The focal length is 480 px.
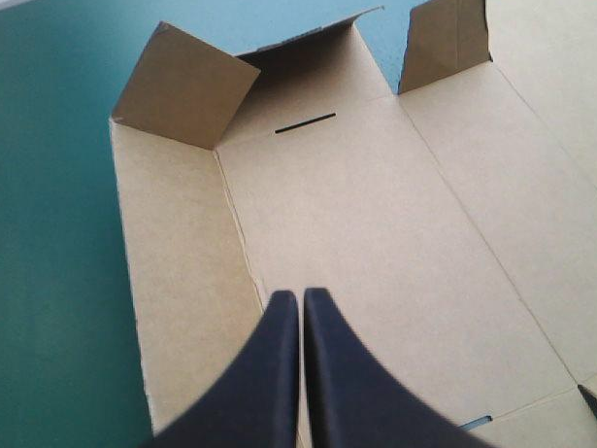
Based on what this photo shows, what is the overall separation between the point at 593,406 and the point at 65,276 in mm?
382

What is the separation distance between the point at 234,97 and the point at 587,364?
1.061 ft

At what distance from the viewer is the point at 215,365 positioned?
29.0 cm

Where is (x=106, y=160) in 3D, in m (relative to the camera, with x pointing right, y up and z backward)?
(-0.177, 0.058, -0.440)

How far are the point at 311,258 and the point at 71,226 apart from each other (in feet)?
0.675

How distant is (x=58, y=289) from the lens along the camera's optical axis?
0.380 metres

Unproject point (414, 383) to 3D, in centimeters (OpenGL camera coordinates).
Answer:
(7.6, -10.4, -32.3)

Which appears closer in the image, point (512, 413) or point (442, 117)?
point (512, 413)

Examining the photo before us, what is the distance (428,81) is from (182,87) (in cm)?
22.7

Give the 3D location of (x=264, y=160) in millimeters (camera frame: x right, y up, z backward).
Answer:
(-30, 56, -424)

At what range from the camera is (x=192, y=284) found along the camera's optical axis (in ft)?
1.047

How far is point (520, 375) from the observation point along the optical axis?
0.320 meters

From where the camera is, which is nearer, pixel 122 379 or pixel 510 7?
pixel 122 379

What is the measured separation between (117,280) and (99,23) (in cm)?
32.6

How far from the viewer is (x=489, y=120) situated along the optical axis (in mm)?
421

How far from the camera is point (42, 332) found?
364 millimetres

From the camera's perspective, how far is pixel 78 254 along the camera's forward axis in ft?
1.293

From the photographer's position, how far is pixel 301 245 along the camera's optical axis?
0.379m

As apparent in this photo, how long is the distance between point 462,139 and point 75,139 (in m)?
0.357

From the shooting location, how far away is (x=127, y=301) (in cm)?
37.0
